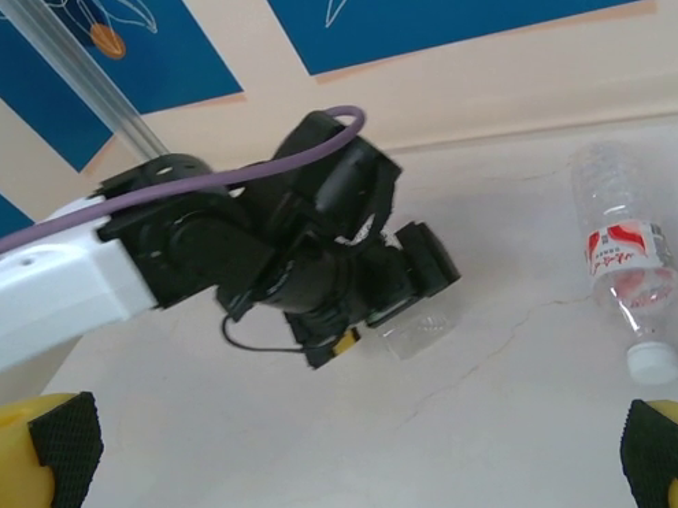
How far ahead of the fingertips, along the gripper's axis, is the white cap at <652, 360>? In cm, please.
22.2 centimetres
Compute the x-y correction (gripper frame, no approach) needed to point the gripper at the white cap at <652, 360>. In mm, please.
Right: 203 millimetres, down: 174 millimetres
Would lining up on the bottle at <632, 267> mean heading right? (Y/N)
Y
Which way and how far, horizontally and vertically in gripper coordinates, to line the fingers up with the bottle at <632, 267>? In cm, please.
Right: 20.4 centimetres, down: 13.3 centimetres
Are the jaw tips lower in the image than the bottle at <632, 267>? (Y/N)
Y
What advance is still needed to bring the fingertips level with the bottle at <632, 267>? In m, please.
0.278 metres
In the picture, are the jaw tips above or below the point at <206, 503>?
Above
